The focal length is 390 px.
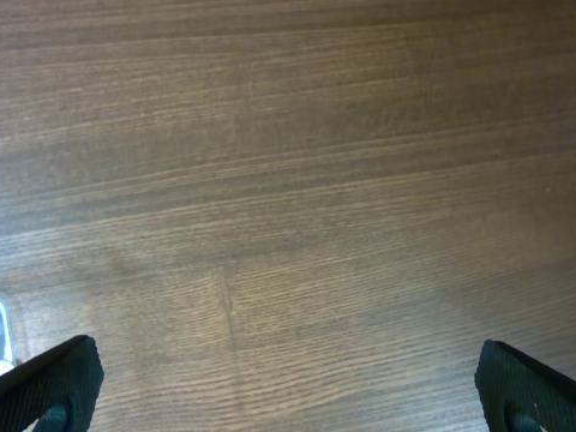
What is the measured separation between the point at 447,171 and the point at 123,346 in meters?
0.254

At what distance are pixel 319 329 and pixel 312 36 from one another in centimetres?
21.5

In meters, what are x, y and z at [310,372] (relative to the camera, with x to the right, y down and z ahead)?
(0.015, 0.102, 0.254)

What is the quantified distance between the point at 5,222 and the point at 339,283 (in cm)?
22.3

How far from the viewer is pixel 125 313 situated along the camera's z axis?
9.83 inches

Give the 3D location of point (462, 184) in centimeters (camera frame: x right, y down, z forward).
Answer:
(12.9, -2.3, 28.6)

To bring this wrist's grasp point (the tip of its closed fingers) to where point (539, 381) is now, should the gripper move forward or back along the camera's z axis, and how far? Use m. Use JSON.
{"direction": "back", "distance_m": 0.023}

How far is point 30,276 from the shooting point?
0.248 m

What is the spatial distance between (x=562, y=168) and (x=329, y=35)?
0.205 m

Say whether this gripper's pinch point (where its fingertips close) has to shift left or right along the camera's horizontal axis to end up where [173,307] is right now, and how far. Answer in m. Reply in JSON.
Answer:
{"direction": "left", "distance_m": 0.074}

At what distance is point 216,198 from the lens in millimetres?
267

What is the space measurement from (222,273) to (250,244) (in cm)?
2.6

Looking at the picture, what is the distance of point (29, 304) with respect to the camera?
0.805ft

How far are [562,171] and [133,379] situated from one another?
340mm

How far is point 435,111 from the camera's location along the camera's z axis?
29.3 centimetres

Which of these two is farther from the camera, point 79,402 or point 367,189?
point 367,189

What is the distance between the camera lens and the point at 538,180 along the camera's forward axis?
0.292 meters

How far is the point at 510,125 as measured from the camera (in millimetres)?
297

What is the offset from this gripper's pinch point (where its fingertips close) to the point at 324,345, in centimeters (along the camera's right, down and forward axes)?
(2.5, 5.1, 16.3)

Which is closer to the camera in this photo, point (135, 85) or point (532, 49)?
point (135, 85)

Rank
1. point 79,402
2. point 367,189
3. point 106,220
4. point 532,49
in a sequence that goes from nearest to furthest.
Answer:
1. point 79,402
2. point 106,220
3. point 367,189
4. point 532,49

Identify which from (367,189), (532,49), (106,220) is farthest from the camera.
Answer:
(532,49)

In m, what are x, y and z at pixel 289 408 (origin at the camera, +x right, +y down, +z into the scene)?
(0.001, 0.124, 0.250)

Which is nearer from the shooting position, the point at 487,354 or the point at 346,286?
the point at 487,354

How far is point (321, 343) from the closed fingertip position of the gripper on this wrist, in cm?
17.2

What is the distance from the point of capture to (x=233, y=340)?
253 millimetres

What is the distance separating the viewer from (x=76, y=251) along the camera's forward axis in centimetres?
25.3
